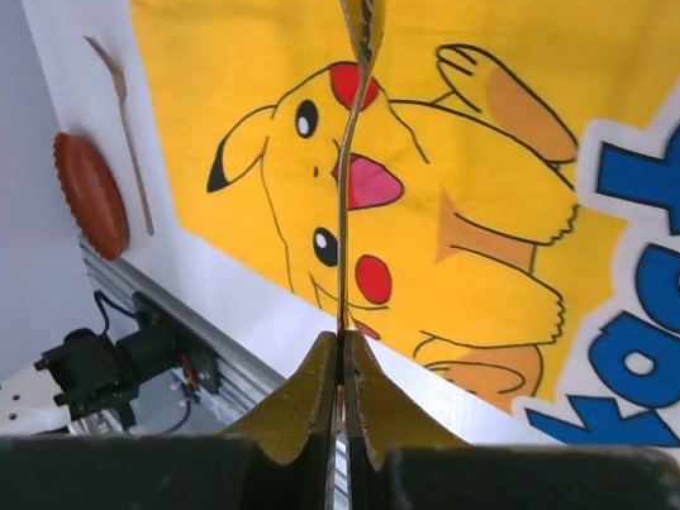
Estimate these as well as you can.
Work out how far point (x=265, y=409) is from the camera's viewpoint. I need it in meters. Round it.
about 0.09 meters
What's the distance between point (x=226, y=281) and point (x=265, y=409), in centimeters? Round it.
about 41 centimeters
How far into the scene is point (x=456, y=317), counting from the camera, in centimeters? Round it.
about 28 centimeters
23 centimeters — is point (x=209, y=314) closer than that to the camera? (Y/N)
N
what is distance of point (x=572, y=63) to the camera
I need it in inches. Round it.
about 7 inches
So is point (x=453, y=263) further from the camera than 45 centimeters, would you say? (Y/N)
N
